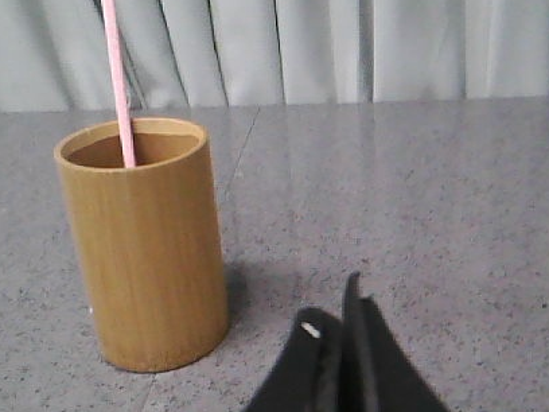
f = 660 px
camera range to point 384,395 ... 3.3 inches
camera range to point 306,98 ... 31.7 inches
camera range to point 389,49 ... 30.1 inches
